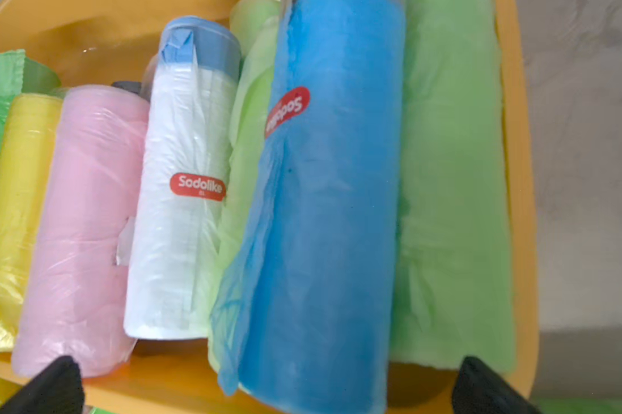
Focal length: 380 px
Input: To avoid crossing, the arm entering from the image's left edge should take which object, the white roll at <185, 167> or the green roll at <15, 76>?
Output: the green roll
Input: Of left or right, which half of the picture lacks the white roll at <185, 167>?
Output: right
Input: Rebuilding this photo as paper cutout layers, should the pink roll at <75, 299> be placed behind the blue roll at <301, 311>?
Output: yes
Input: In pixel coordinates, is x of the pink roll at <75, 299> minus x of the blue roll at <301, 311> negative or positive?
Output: negative
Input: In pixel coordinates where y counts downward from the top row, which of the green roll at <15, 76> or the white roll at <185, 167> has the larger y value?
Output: the white roll
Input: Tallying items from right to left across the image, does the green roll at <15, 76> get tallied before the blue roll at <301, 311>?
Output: no
